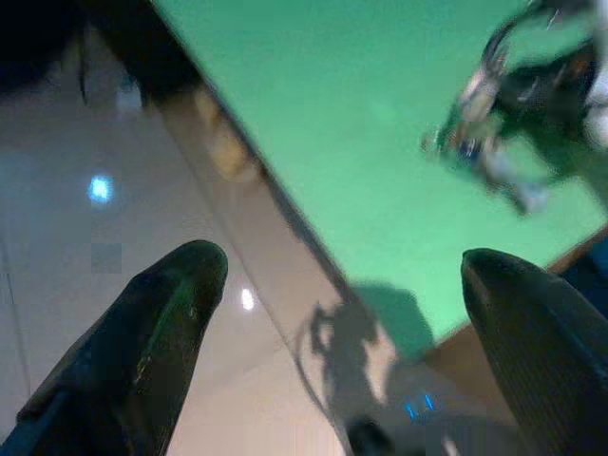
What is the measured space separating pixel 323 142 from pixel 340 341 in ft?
1.91

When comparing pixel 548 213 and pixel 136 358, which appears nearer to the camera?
pixel 136 358

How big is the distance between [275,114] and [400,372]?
615 millimetres

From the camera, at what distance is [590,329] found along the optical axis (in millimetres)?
63

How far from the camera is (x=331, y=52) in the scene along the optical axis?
36.2cm

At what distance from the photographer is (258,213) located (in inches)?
37.81

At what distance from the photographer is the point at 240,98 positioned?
34.8 cm

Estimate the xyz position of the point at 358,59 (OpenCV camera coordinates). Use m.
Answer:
(0.045, -0.158, 0.354)

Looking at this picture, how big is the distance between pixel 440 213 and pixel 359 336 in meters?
0.58

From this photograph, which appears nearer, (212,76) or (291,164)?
(291,164)

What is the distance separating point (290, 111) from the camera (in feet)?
1.09

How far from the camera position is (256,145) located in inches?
12.70

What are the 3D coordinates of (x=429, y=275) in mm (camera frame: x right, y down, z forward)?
(80, 30, 255)

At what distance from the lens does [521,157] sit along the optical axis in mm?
287

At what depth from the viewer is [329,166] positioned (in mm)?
303

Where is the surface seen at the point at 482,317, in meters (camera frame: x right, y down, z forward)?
(0.040, 0.020, 0.090)

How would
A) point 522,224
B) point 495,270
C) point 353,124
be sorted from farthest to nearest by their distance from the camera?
1. point 353,124
2. point 522,224
3. point 495,270

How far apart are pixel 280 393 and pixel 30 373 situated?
1.876ft

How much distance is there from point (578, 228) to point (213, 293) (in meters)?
0.26

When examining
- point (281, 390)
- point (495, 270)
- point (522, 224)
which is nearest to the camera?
point (495, 270)

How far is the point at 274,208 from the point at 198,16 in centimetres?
57.6

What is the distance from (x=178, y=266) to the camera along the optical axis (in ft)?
0.27

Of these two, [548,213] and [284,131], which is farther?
[284,131]
